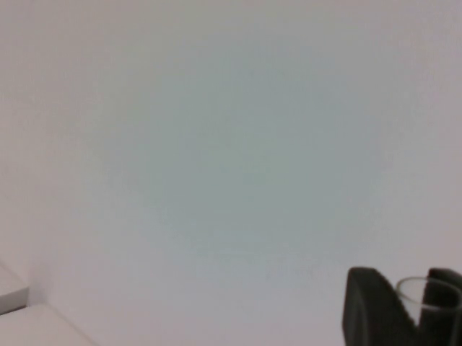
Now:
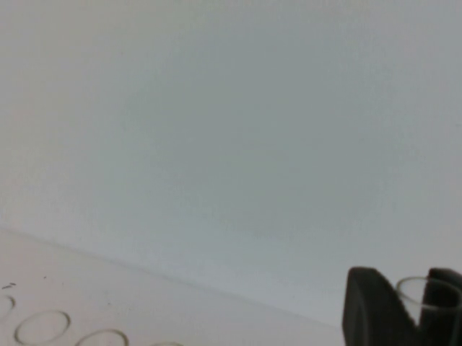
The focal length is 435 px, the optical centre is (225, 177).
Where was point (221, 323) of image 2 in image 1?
out of view
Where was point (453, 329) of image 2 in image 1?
on the gripper
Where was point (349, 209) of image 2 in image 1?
out of view
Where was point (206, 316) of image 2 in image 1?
out of view
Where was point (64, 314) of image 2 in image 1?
out of view
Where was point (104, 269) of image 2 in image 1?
out of view
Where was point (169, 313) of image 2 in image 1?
out of view
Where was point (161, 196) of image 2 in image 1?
out of view
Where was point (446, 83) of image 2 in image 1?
out of view
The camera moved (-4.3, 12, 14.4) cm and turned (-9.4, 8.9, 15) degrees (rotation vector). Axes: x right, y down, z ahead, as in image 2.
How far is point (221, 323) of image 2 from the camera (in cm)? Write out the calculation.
Same point in image 1: out of view, so can't triangulate
Estimated depth ≈ 32.4 cm
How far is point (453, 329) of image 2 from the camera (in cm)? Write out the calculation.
Same point in image 1: it moves with the camera, so can't triangulate
Estimated depth ≈ 10.0 cm
